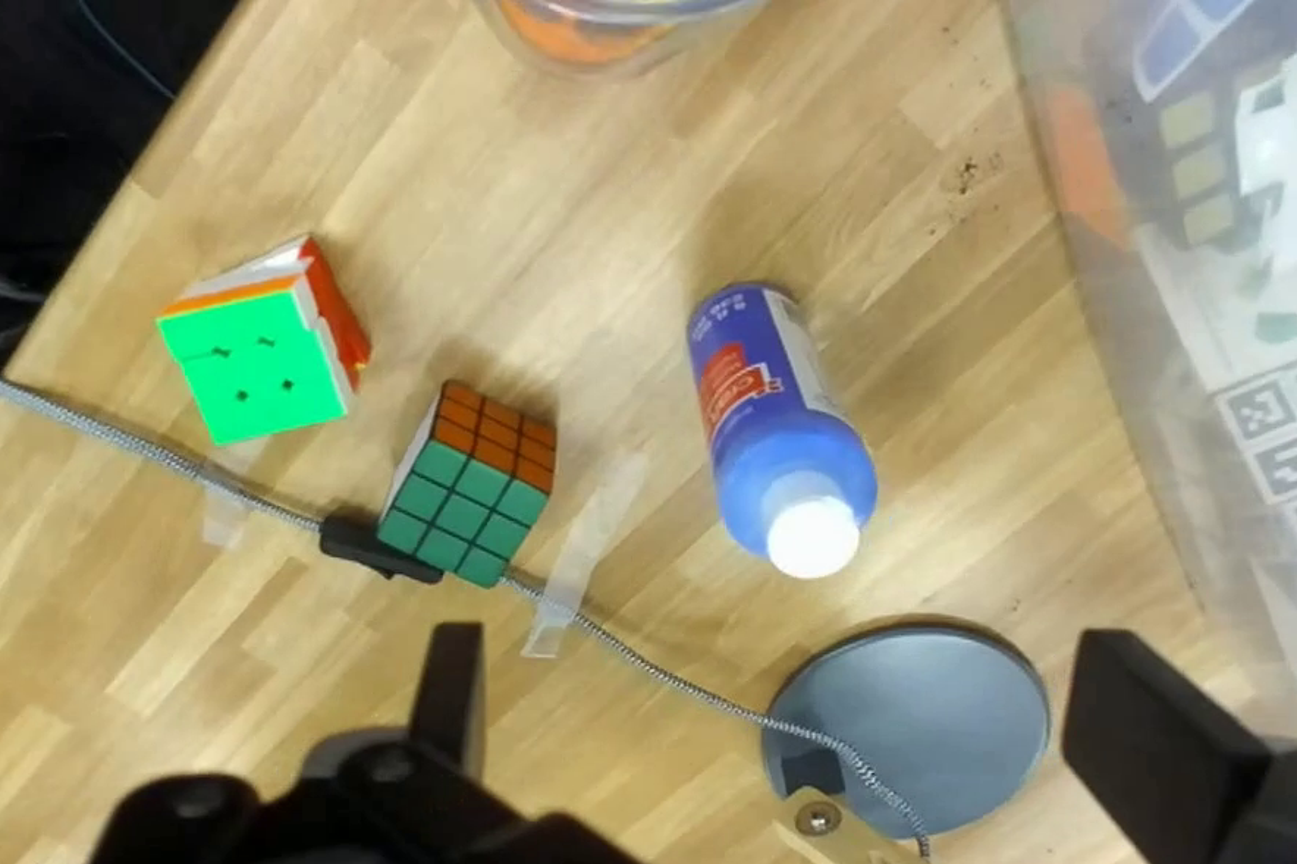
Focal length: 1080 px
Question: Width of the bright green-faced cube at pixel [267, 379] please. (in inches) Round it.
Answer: About 2 in

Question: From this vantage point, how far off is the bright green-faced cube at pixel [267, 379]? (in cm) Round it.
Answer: About 41 cm

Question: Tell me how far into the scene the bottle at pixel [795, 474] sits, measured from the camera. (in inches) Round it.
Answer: About 13 in

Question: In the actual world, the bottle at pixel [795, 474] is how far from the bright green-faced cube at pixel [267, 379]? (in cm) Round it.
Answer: About 21 cm

